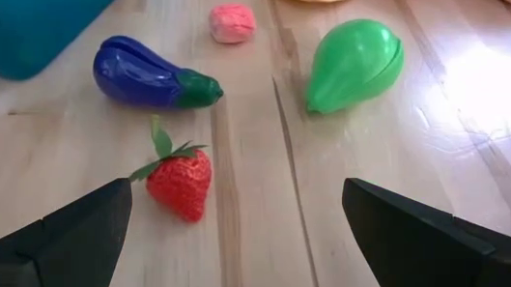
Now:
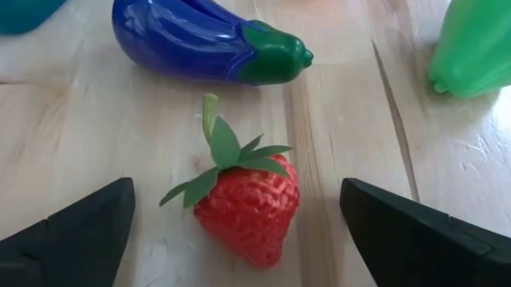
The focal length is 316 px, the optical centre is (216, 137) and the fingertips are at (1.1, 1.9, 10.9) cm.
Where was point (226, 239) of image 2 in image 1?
[166, 201]
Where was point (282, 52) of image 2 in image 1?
[202, 88]
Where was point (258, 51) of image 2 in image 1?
[186, 88]
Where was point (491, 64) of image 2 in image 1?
[335, 90]
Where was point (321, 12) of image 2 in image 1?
[238, 59]
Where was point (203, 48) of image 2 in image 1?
[152, 85]
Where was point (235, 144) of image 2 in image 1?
[169, 143]
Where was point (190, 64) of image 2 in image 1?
[144, 96]
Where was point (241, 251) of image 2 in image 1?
[177, 210]
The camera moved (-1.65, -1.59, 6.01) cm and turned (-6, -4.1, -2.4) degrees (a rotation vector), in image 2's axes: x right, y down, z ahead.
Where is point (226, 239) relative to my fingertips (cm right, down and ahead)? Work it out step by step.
Match in image 1: (166, 201)
Lens distortion: small
Corrected for the turn = (166, 201) rotated by (6, 4.1, 2.4) degrees = (188, 165)
Disparity in y = 165 − 239 = -74 px
Pixels from centre = 165 − 137 = 28 px
Depth = (focal length × move down − pixels from centre × move ahead) / disparity = (316 × (-1.59) − 28 × 6.01) / (-74) = (-502.44 − 168.28) / (-74) = -670.72 / (-74) = 9.1 cm
Right of the camera = (x − centre x) × depth / focal length = (226 − 216) × 9.1 / 316 = 0.3 cm
Down from the camera = (y − centre y) × depth / focal length = (239 − 137) × 9.1 / 316 = 2.9 cm
From the fingertips = (right, down, depth) − fingertips = (0.3, 2.9, 9.1) − (1.1, 1.9, 10.9) = (-0.8, 1.0, -1.8) cm
Between the fingers? yes
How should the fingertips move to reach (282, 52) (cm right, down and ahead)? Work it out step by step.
Match in image 1: (202, 88)
Lens distortion: small
Corrected for the turn = (202, 88) rotated by (6, 4.1, 2.4) degrees = (227, 53)
Disparity in x = 227 − 282 = -55 px
Pixels from centre = 227 − 216 = 11 px
Depth = (focal length × move right − pixels from centre × move ahead) / disparity = (316 × (-1.65) − 11 × 6.01) / (-55) = (-521.4 − 66.11) / (-55) = -587.51 / (-55) = 10.7 cm
Right of the camera = (x − centre x) × depth / focal length = (282 − 216) × 10.7 / 316 = 2.2 cm
Down from the camera = (y − centre y) × depth / focal length = (52 − 137) × 10.7 / 316 = -2.9 cm
From the fingertips = (right, down, depth) − fingertips = (2.2, -2.9, 10.7) − (1.1, 1.9, 10.9) = (1.1, -4.8, -0.2) cm
Between the fingers? no
